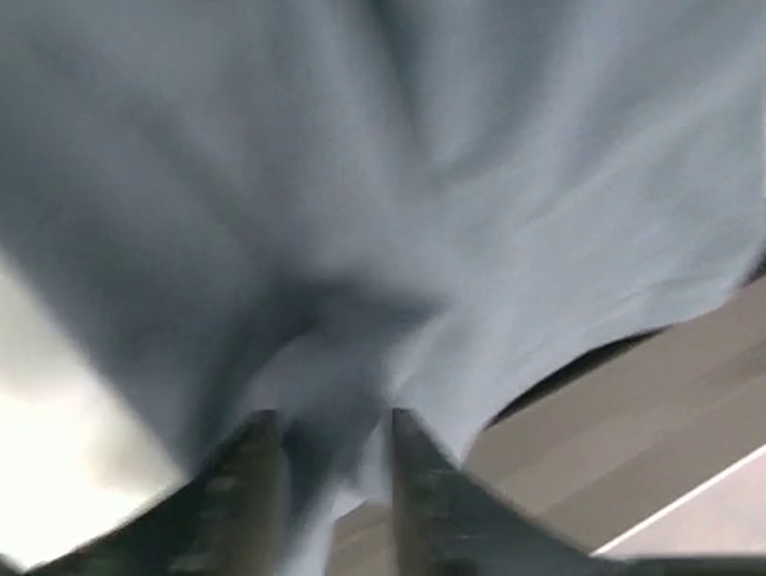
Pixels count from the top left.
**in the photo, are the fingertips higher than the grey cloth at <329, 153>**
no

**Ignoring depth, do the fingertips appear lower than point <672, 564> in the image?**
no

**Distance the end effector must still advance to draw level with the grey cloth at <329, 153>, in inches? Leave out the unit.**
1.5

